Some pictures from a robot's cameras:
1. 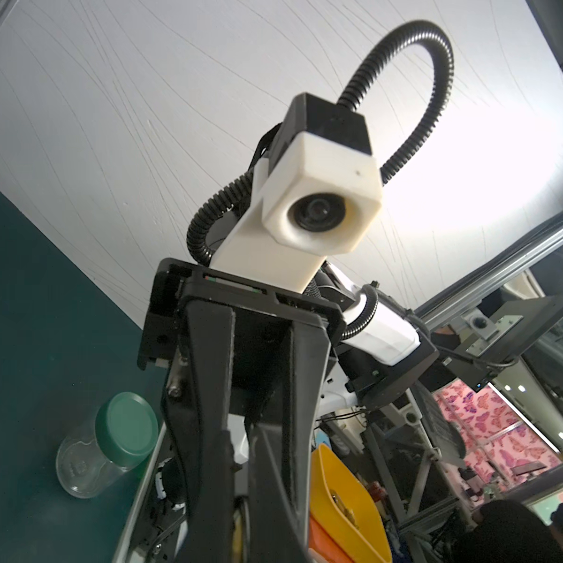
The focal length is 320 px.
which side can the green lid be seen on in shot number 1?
left

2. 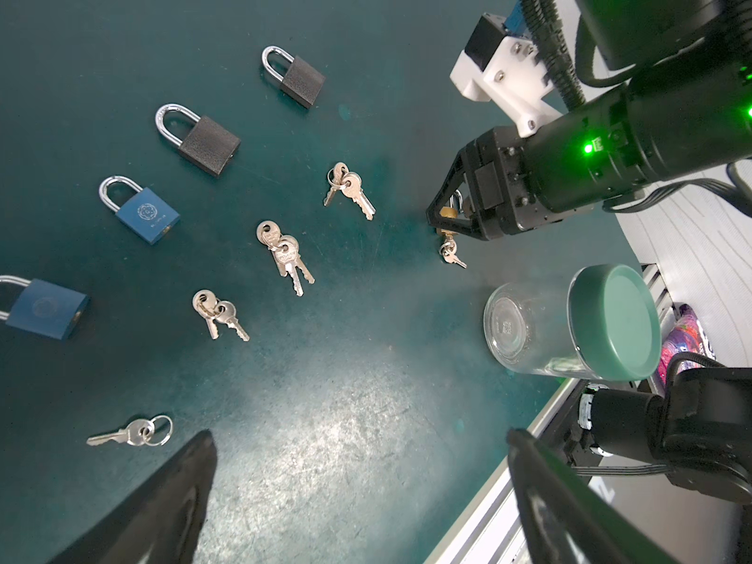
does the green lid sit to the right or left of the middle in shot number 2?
right

